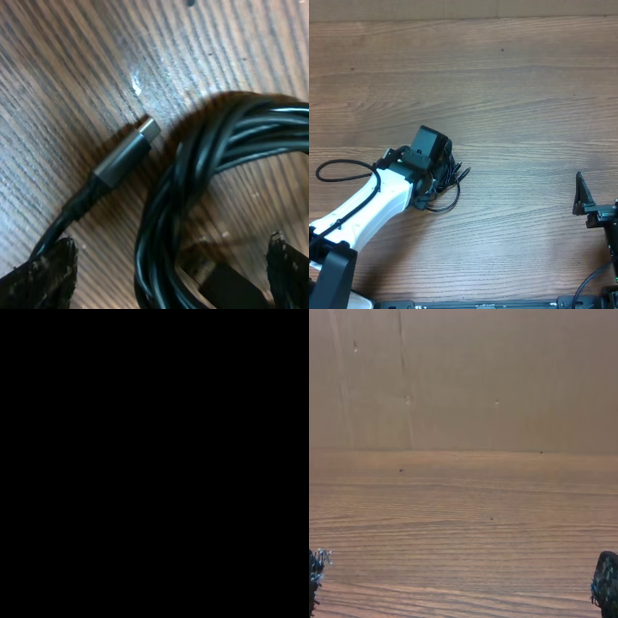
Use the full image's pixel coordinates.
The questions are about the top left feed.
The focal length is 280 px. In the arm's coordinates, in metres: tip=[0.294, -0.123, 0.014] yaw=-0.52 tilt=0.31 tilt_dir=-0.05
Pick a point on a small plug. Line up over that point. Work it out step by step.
Small plug: at (122, 154)
Where the gripper would land: (166, 239)
Gap right in the image ≈ -0.013 m
Gap up in the image ≈ 0.031 m
Image right, in the arm's axes = (cos(yaw), sin(yaw)) = (cos(-0.52), sin(-0.52)) = (0.868, -0.497)
Image up, in the arm's axes = (-sin(yaw), cos(yaw)) = (0.497, 0.868)
Move = gap right × image right + gap up × image up = -0.013 × (0.868, -0.497) + 0.031 × (0.497, 0.868) = (0.004, 0.033) m
Target = tip + move = (0.294, -0.123) + (0.004, 0.033) = (0.298, -0.090) m
Length of the move = √(0.004² + 0.033²) = 0.033 m
Lined up before the move (within 0.02 m)? 0.033 ≥ 0.02, so no
